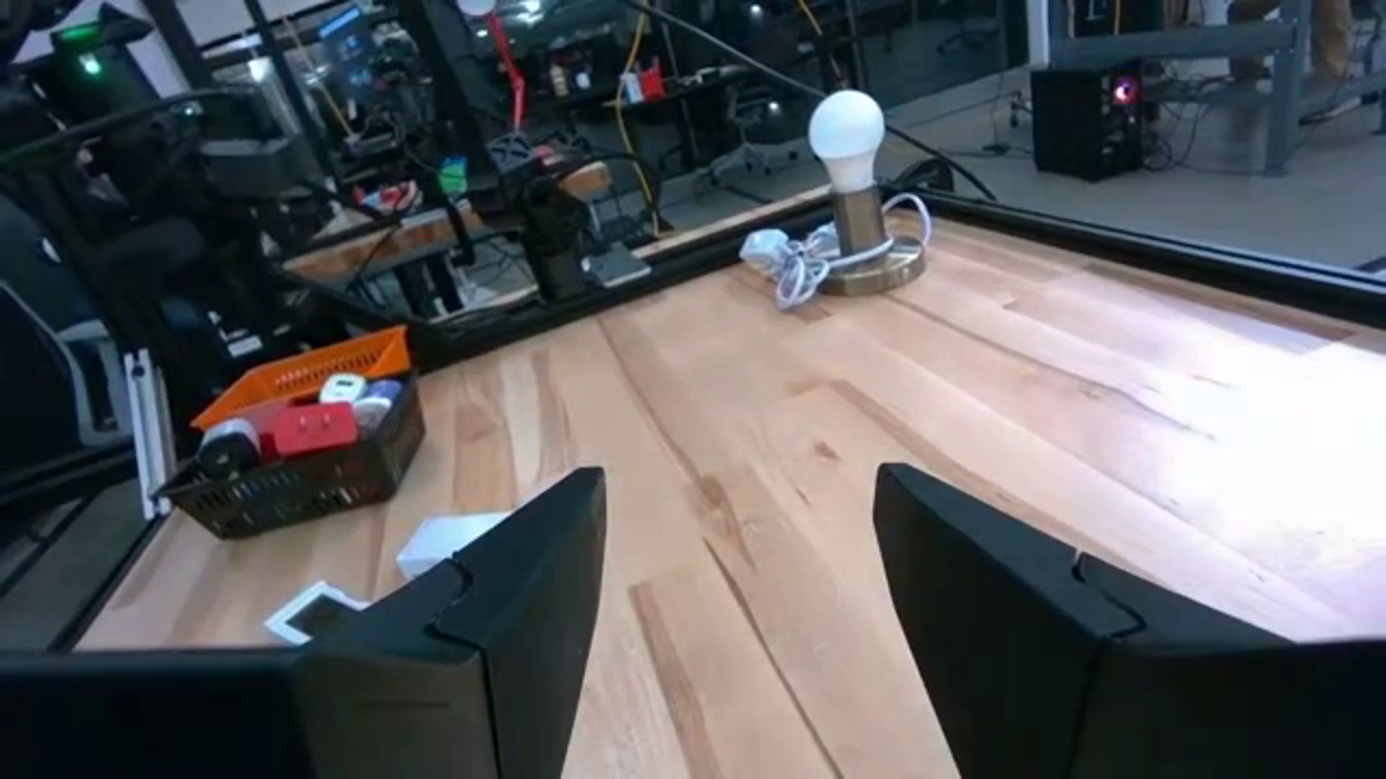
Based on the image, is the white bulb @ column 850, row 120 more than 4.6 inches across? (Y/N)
N.

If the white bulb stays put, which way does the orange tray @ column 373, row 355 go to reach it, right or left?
Right.

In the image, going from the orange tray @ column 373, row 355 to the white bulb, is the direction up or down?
Up.

